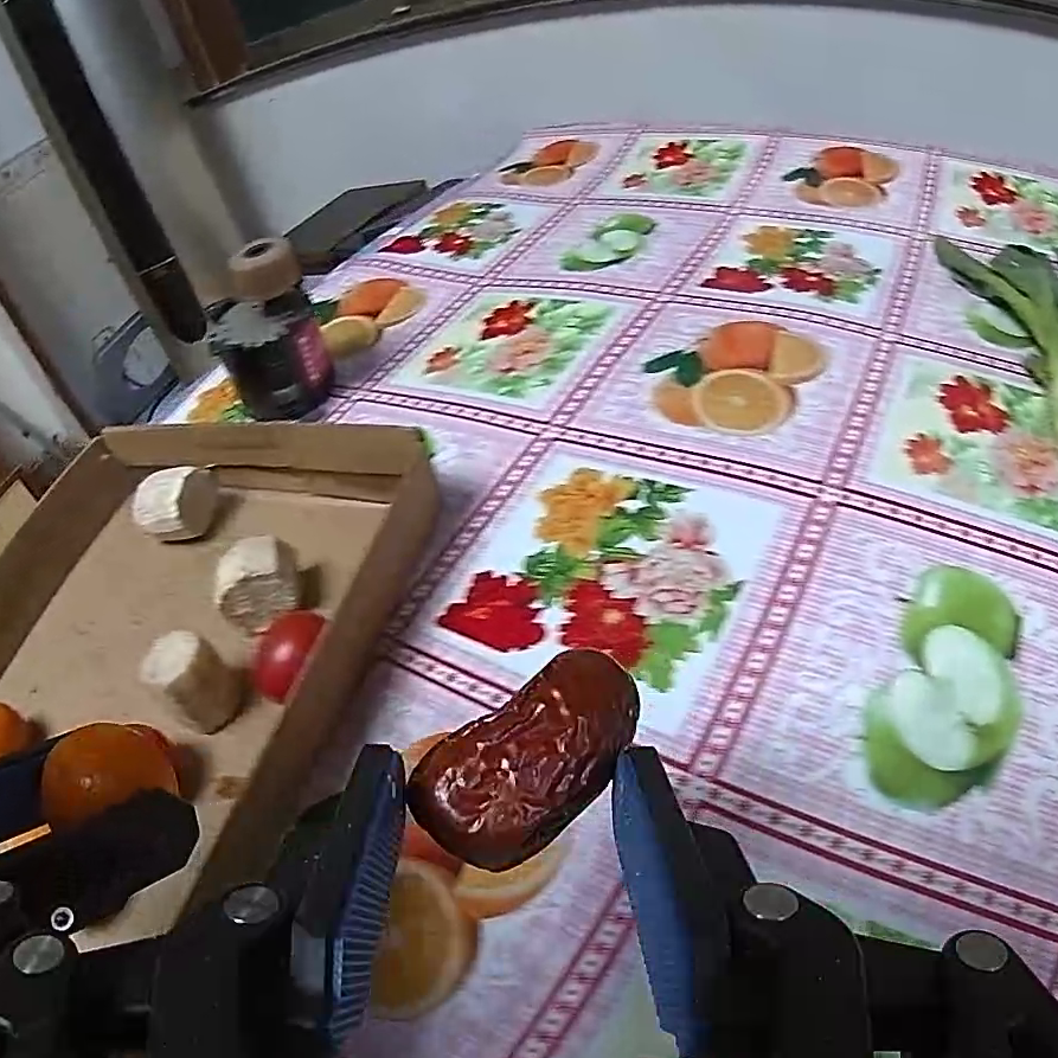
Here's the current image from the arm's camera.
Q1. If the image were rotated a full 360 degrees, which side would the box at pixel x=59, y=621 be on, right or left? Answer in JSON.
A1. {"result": "left"}

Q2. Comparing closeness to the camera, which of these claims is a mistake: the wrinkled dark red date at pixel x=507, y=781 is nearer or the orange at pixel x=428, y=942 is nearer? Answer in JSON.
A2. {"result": "the orange is nearer"}

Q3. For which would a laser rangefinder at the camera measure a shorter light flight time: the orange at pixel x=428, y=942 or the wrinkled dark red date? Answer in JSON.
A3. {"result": "the wrinkled dark red date"}

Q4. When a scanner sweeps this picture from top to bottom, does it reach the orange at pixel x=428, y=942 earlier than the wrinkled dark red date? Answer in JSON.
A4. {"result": "no"}

